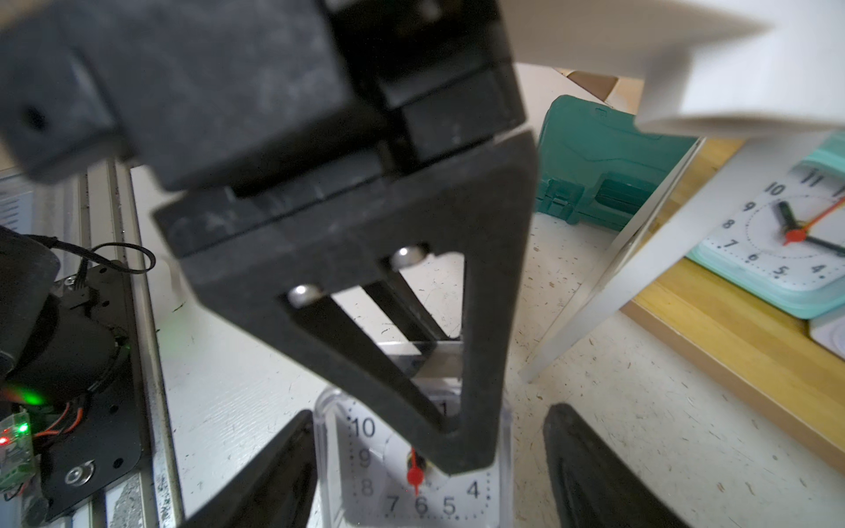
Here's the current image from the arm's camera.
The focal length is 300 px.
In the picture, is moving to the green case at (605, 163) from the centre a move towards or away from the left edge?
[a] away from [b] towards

a

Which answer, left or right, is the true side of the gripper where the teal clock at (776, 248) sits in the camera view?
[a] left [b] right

b

